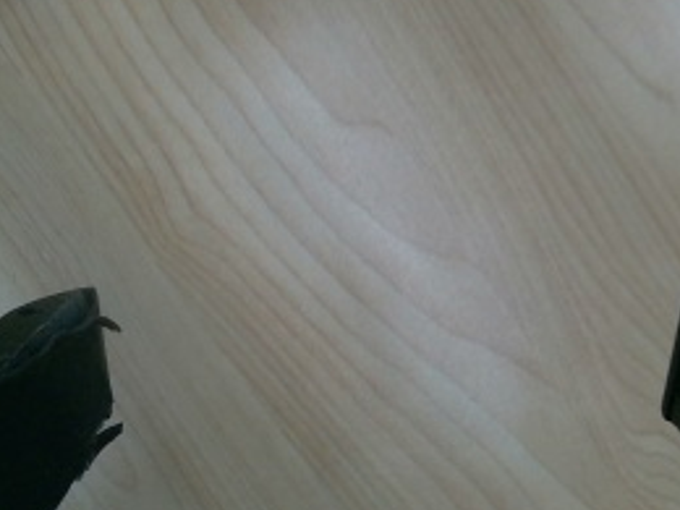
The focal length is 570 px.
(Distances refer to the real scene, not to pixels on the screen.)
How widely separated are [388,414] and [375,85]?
0.355 ft

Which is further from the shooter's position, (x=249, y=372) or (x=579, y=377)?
(x=579, y=377)

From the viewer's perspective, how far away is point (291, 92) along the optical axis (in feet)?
0.595

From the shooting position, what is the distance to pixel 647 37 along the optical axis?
0.204 meters

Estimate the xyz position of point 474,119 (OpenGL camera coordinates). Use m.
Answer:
(0.045, 0.045, -0.192)

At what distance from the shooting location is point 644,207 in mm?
204

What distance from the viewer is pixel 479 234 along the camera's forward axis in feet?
0.632

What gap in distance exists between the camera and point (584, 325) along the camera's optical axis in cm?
20.0

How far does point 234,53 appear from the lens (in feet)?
0.585

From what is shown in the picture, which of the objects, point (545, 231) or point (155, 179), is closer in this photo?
point (155, 179)

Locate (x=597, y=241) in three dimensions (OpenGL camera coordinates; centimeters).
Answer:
(9.1, 0.5, -20.1)

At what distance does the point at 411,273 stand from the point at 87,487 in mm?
122

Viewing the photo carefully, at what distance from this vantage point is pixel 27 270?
168mm

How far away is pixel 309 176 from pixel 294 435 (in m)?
0.084

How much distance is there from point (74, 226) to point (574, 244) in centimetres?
16.4

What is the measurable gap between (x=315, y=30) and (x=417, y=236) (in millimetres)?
74

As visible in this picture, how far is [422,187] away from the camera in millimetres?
189

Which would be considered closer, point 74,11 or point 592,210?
point 74,11

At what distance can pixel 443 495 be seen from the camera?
19.1cm

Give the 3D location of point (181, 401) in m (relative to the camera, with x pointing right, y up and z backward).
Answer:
(-0.049, -0.046, -0.176)

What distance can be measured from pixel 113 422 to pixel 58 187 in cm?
7.3
